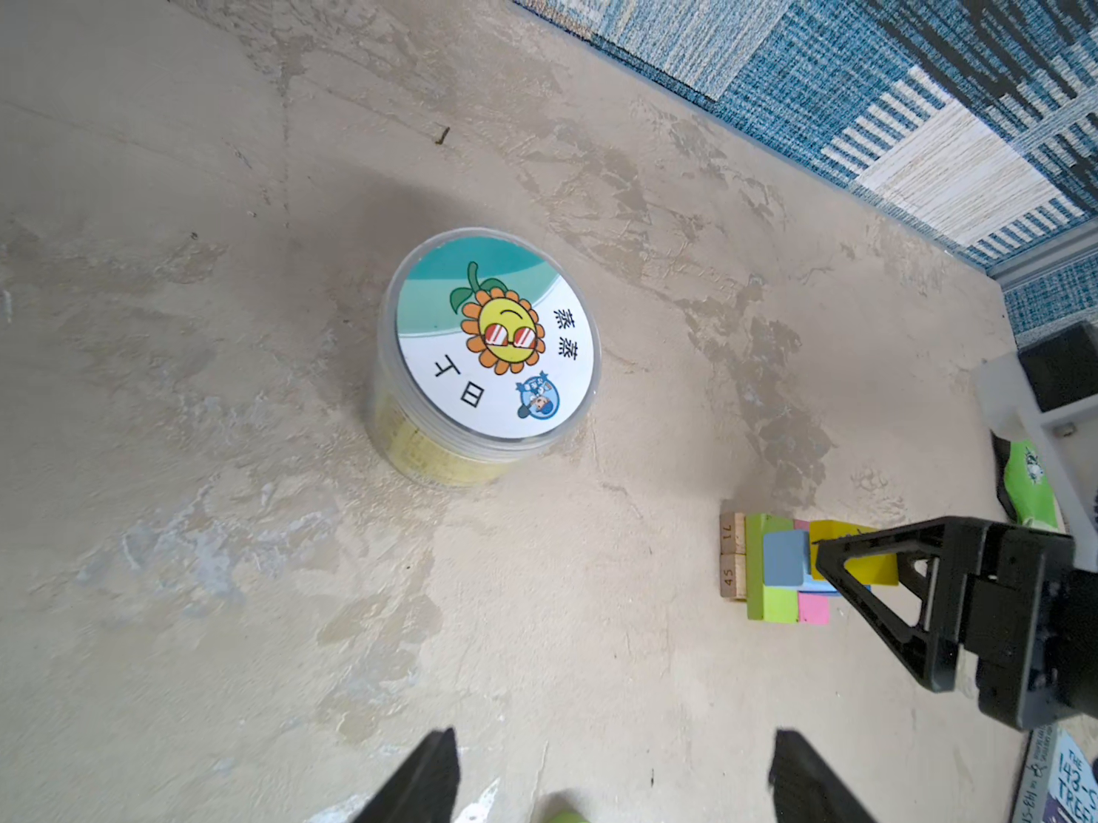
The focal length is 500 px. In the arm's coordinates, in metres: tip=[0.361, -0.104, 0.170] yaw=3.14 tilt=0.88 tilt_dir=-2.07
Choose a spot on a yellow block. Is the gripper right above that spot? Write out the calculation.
Yellow block: at (829, 528)
Where the gripper would land: (434, 638)
Offset right in the image ≈ 0.191 m
Offset up in the image ≈ 0.048 m
Image right, in the arm's axes = (cos(yaw), sin(yaw)) = (cos(3.14), sin(3.14)) = (-1.000, 0.002)
Image up, in the arm's axes = (-sin(yaw), cos(yaw)) = (-0.002, -1.000)
Move = offset right * image right + offset up * image up = 0.191 * (-1.000, 0.002) + 0.048 * (-0.002, -1.000) = (-0.191, -0.048) m
Target = tip + move = (0.361, -0.104) + (-0.191, -0.048) = (0.170, -0.152) m
Distance to move = sqrt((-0.191)^2 + (-0.048)^2) = 0.197 m
Lined up (within 0.02 m)? 0.197 >= 0.02, so no
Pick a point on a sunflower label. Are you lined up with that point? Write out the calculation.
Sunflower label: at (493, 322)
Where the gripper would land: (434, 638)
Offset right in the image ≈ -0.006 m (as if seen from straight overhead; perspective puts the point's pixel right of the landing spot)
Offset up in the image ≈ 0.110 m
Image right, in the arm's axes = (cos(yaw), sin(yaw)) = (cos(3.14), sin(3.14)) = (-1.000, 0.002)
Image up, in the arm's axes = (-sin(yaw), cos(yaw)) = (-0.002, -1.000)
Move = offset right * image right + offset up * image up = -0.006 * (-1.000, 0.002) + 0.110 * (-0.002, -1.000) = (0.006, -0.110) m
Target = tip + move = (0.361, -0.104) + (0.006, -0.110) = (0.367, -0.214) m
Distance to move = sqrt(0.006^2 + (-0.110)^2) = 0.110 m
Lined up (within 0.02 m)? 0.110 >= 0.02, so no
